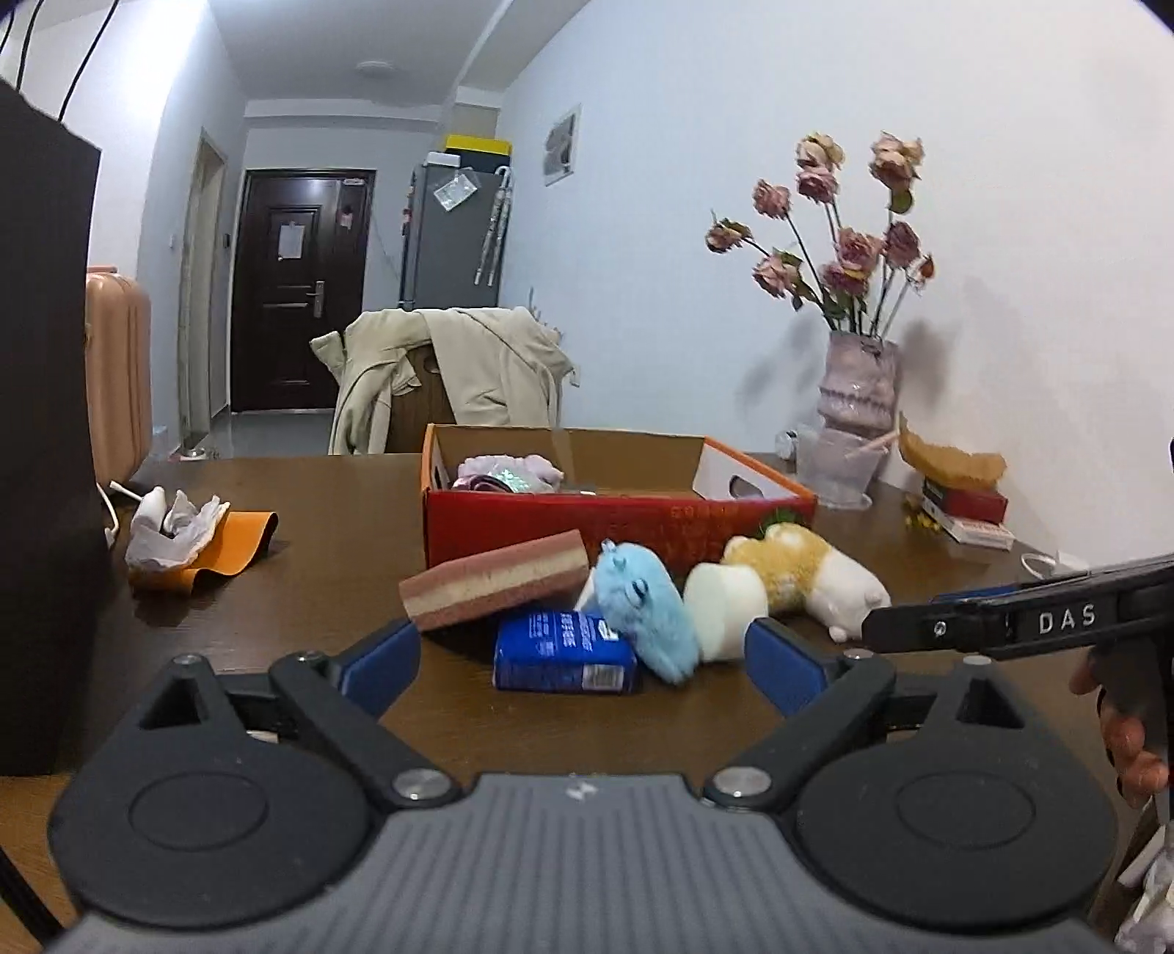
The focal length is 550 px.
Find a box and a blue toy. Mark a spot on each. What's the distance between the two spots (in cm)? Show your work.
Box: pixel (629, 505), depth ≈ 40.2 cm
Blue toy: pixel (637, 597), depth ≈ 28.6 cm
Offset in the image plane ≈ 4.6 cm
Depth offset = 40.2 - 28.6 = 11.6 cm
Total distance = sqrt(offset in the image plane^2 + depth offset^2) = sqrt(4.6^2 + 11.6^2) = 12.5 cm
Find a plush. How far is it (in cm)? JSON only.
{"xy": [800, 571], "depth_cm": 37.3}
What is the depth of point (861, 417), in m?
0.80
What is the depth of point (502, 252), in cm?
295.5
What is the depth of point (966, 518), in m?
0.62
